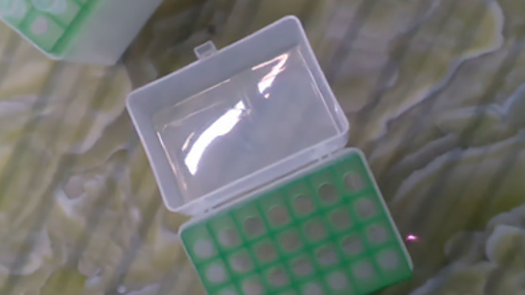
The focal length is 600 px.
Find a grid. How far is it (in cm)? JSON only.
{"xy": [299, 251], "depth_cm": 37.0}
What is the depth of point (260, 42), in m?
0.401
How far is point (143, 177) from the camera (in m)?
0.505
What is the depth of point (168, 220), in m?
0.509
